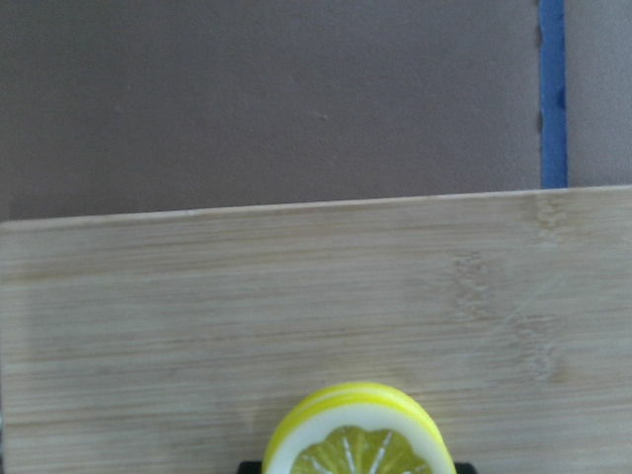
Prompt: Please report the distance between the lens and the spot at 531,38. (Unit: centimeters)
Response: 17.7 centimeters.

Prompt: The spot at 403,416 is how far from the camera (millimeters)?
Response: 126 millimeters.

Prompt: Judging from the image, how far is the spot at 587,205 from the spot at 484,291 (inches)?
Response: 1.8 inches.

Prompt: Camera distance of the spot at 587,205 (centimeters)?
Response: 15.7 centimeters.

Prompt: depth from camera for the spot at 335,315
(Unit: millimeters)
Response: 153 millimeters.

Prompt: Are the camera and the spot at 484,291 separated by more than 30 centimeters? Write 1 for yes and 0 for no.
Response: 0

